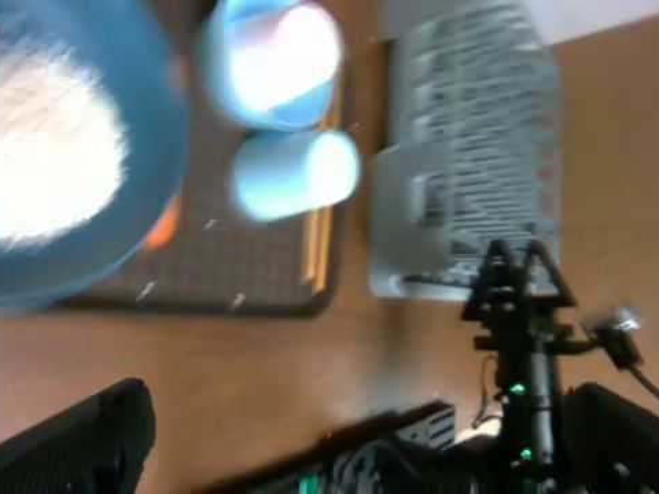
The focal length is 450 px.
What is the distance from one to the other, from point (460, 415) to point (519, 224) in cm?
33.5

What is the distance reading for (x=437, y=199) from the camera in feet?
1.624

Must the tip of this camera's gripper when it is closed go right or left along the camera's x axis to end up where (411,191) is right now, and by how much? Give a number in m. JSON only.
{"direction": "right", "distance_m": 0.089}

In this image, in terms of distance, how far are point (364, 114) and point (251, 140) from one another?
200 millimetres

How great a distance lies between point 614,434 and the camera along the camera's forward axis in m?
0.078

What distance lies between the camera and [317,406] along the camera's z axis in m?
0.457

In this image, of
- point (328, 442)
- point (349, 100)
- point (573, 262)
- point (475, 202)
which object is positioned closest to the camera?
point (328, 442)

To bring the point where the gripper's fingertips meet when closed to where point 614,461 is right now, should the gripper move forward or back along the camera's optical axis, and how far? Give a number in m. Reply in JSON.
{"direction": "back", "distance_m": 0.017}

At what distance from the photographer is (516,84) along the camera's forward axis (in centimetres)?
74.1

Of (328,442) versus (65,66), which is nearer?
(65,66)

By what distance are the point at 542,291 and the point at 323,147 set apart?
0.286 meters

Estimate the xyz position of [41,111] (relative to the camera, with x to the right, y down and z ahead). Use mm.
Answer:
(-166, -78, 268)

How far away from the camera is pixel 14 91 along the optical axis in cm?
25.9

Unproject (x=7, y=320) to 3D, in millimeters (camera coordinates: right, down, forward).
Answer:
(-180, 41, 261)

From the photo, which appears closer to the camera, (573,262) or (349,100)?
(349,100)

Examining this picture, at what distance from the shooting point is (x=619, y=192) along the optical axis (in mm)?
889

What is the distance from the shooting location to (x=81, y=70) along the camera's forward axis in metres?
0.285

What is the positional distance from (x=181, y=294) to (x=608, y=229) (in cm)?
89.2

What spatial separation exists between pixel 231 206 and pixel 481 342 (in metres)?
0.263

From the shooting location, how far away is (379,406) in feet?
1.778

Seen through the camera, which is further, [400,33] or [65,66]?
[400,33]

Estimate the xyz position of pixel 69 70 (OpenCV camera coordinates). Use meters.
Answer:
(-0.157, -0.107, 0.280)

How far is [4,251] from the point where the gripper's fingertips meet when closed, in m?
0.248

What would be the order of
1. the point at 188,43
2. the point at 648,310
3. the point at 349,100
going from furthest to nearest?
the point at 648,310
the point at 349,100
the point at 188,43

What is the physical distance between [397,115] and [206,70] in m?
0.254

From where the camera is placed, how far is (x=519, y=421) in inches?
15.59

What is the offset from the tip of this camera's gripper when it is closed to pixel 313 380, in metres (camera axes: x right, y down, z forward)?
(-0.021, 0.102, 0.359)
